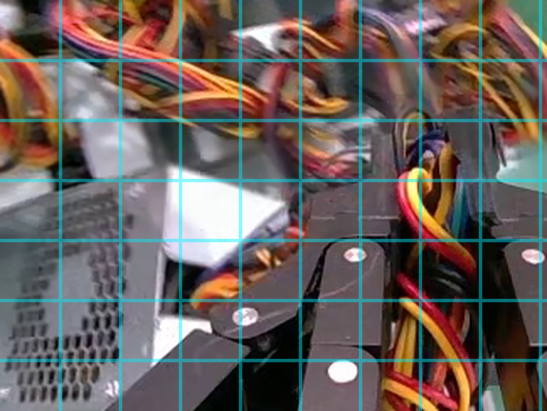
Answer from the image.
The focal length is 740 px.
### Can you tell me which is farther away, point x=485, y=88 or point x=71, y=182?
Point x=485, y=88.

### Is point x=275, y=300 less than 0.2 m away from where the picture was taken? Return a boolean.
True

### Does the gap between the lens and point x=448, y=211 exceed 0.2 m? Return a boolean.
False

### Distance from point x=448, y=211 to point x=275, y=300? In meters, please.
0.040 m.

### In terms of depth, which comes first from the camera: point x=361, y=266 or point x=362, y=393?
Point x=362, y=393.

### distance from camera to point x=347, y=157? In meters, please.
0.397 m.

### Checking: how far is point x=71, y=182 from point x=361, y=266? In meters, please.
0.281 m.

